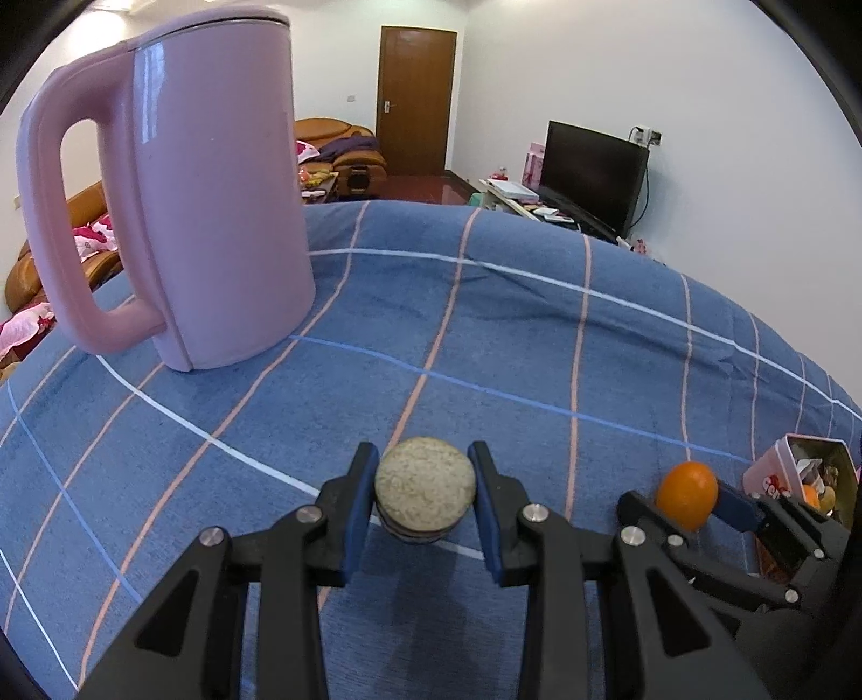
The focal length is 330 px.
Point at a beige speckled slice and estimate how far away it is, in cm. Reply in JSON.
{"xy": [426, 480], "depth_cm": 9.8}
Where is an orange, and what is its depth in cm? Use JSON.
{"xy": [687, 497], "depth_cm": 11.2}
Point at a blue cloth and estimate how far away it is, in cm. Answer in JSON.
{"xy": [678, 372], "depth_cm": 18.3}
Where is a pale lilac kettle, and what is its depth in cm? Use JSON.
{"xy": [187, 142], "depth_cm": 9.6}
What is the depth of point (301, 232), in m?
0.201
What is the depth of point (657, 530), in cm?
9.6
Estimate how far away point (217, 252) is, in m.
0.144
